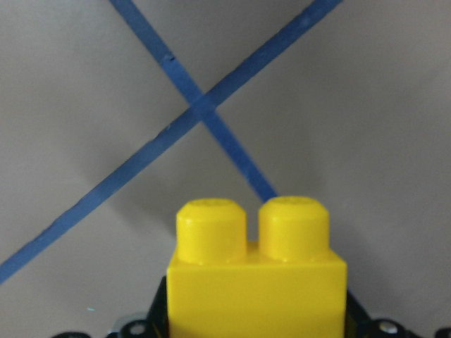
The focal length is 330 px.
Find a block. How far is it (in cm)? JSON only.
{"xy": [257, 275], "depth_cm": 11.7}
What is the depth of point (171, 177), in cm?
19.6
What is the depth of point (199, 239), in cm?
12.1
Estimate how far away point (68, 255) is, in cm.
20.1
